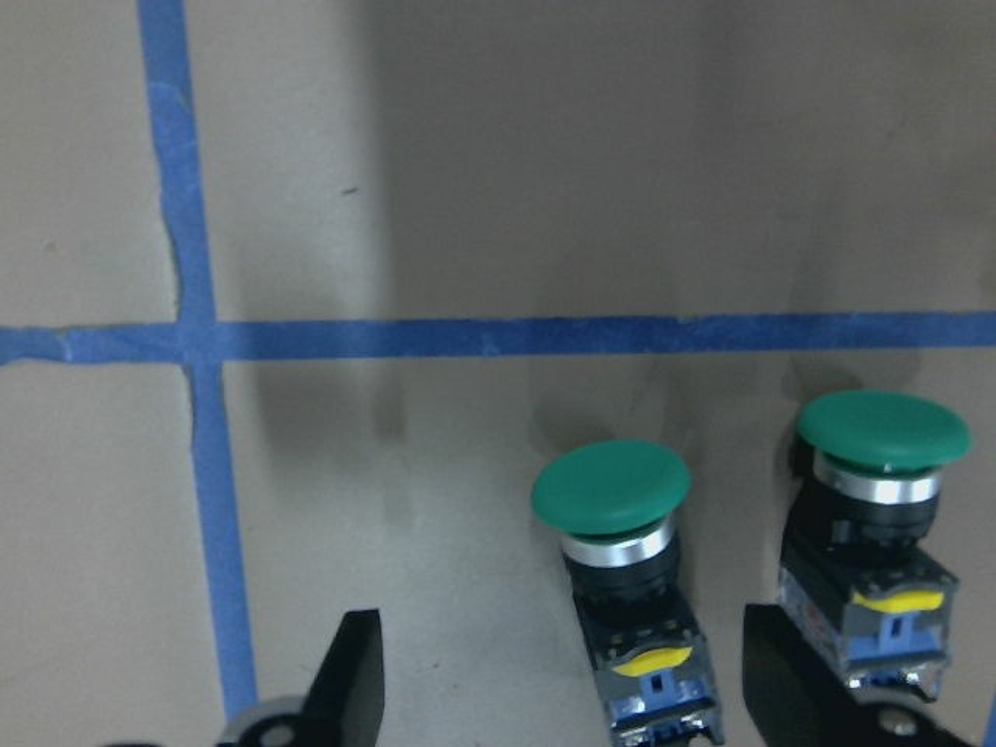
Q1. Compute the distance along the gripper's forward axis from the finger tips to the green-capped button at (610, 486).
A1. The forward offset of the green-capped button at (610, 486) from the gripper's fingertips along the gripper's pointing direction is 0.6 inches.

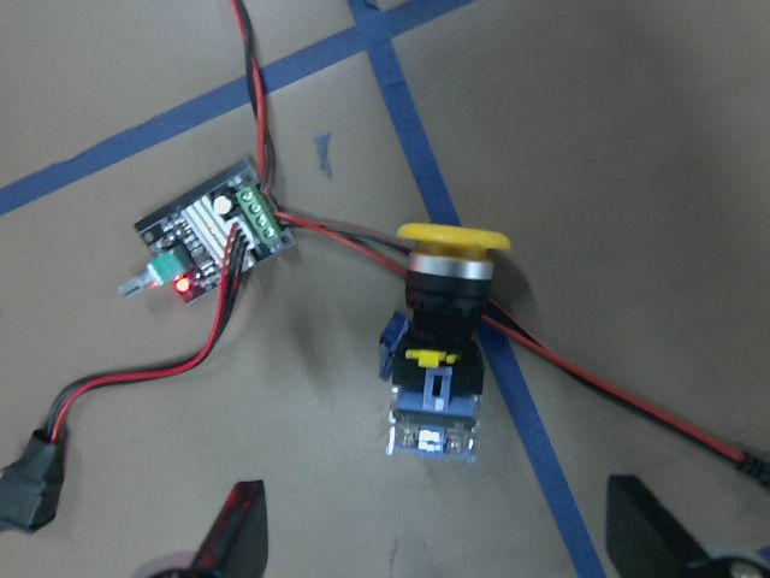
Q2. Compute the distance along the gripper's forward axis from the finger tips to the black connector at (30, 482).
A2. The forward offset of the black connector at (30, 482) from the gripper's fingertips along the gripper's pointing direction is 2.0 inches.

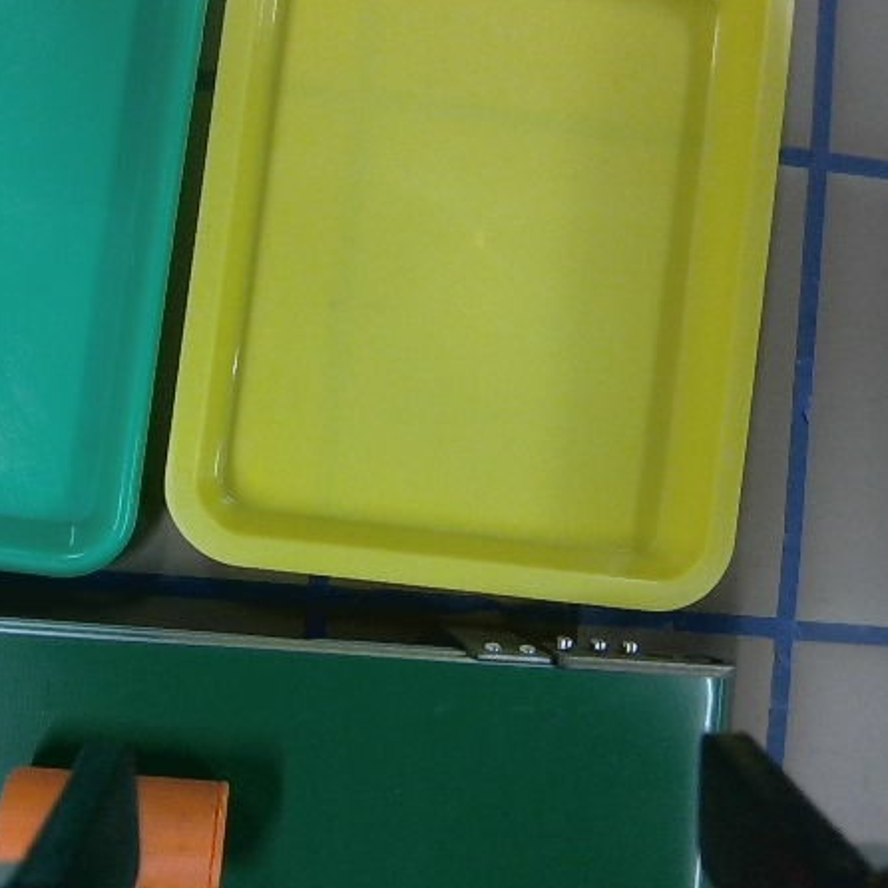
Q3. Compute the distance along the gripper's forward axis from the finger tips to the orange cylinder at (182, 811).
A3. The forward offset of the orange cylinder at (182, 811) from the gripper's fingertips along the gripper's pointing direction is 6.9 inches.

